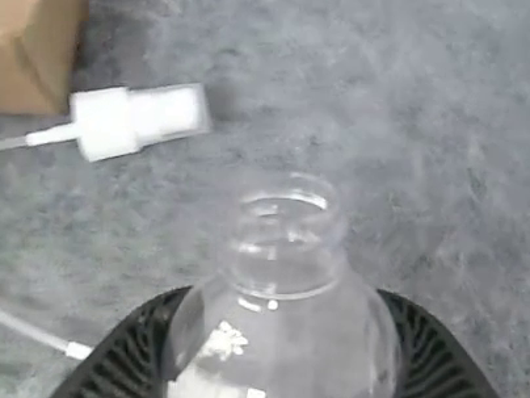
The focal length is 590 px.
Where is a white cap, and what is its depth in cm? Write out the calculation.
Location: (117, 121)
Endpoints: (71, 129), (206, 102)
Apparent span = sqrt((206 - 71)^2 + (129 - 102)^2) = 138 px
True span: about 4.5 cm
Depth = focal length * true span / apparent span = 590 * 4.5 / 138 = 19.2 cm
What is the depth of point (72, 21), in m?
0.208
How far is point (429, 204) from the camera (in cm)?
22.3
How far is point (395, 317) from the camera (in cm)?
11.8
